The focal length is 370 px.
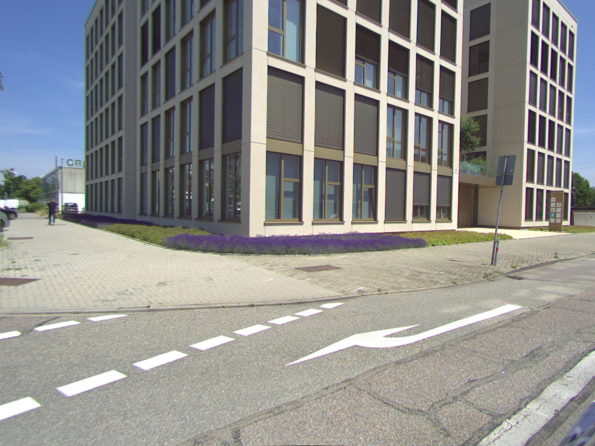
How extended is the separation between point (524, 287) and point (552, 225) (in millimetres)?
29726

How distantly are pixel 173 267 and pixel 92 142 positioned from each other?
39708mm

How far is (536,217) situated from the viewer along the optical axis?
34880mm

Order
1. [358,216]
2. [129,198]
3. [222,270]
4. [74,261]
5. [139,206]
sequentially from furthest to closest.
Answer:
[129,198] → [139,206] → [358,216] → [74,261] → [222,270]

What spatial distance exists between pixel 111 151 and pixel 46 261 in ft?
95.4

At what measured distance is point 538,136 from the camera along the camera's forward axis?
3466 centimetres

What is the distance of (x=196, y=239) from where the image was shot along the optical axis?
12693 millimetres

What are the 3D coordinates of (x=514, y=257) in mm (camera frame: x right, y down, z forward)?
(7830, 1208, 13106)

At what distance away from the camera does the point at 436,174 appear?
23944mm

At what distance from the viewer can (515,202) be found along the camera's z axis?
33.6m

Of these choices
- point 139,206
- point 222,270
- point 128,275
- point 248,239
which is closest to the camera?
point 128,275

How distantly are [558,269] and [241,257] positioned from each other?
390 inches

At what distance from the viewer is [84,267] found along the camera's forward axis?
9.42m

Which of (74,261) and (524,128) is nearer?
(74,261)

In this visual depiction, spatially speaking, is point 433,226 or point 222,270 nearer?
point 222,270

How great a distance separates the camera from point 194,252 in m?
12.3

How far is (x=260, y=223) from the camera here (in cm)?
1574

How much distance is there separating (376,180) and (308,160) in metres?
5.17

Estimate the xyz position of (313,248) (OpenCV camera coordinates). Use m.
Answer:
(0.56, 0.85, 12.59)

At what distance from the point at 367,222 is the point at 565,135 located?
33.5 meters

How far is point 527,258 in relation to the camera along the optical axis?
12811mm

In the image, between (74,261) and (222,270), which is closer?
(222,270)

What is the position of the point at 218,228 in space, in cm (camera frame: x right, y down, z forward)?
(-378, 23, 1774)
